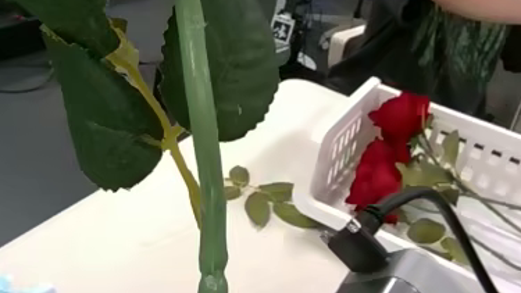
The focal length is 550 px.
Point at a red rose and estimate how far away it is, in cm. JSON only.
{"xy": [404, 117], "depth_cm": 79.0}
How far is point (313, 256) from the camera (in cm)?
64.2
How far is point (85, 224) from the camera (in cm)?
63.2
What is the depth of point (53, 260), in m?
0.573
